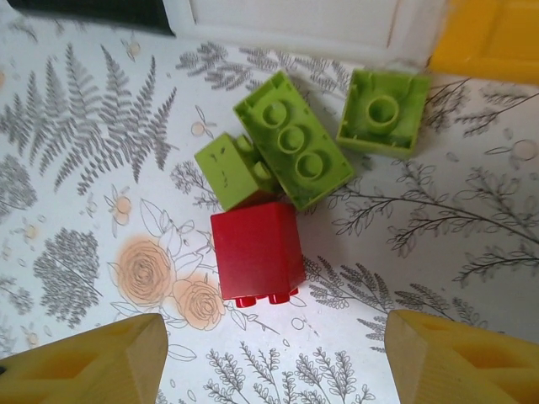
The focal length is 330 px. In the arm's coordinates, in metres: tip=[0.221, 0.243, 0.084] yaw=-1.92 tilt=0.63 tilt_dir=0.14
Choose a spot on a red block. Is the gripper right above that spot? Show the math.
Red block: at (257, 249)
Spot straight below the gripper: (321, 288)
Error right in the image ≈ -0.021 m
Error up in the image ≈ 0.020 m
Image right, in the arm's axes = (cos(yaw), sin(yaw)) = (cos(-1.92), sin(-1.92)) = (-0.342, -0.940)
Image up, in the arm's axes = (-sin(yaw), cos(yaw)) = (0.940, -0.342)
Move = error right × image right + error up × image up = -0.021 × (-0.342, -0.940) + 0.020 × (0.940, -0.342) = (0.026, 0.013) m
New position = tip + move = (0.221, 0.243) + (0.026, 0.013) = (0.247, 0.256) m
Distance to move = √(0.026² + 0.013²) = 0.029 m
Lined up (within 0.02 m)? 0.029 ≥ 0.02, so no
